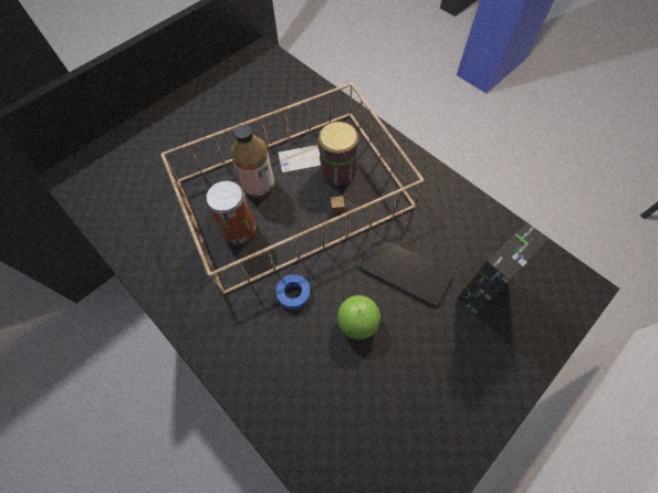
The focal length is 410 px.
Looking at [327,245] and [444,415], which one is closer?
[444,415]

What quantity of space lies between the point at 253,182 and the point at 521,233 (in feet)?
1.542

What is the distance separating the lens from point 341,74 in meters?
2.292

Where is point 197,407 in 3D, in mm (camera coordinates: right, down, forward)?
(-488, 597, 1531)

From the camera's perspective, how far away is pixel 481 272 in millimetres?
609

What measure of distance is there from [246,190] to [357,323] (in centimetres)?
35.1

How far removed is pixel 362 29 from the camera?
246.2 centimetres

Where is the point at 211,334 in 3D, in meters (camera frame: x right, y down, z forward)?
(-0.201, 0.151, 0.705)

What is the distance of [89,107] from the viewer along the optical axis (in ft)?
2.764

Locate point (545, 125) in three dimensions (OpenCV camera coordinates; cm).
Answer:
(112.5, -62.9, 210.4)

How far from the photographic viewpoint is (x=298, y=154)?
0.873 meters

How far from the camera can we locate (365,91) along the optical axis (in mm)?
2232

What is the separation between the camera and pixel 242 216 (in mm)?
706

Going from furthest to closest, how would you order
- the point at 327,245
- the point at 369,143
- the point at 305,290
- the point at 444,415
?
the point at 369,143 → the point at 327,245 → the point at 305,290 → the point at 444,415

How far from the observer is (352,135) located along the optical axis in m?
0.753

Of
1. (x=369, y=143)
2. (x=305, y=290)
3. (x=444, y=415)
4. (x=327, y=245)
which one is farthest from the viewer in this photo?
(x=369, y=143)

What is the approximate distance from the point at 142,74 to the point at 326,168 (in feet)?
1.517

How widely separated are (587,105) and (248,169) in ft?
7.145

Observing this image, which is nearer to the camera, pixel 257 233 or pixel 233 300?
pixel 233 300

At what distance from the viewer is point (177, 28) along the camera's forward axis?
865mm

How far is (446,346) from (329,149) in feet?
1.314

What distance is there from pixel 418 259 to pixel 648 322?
4.787ft
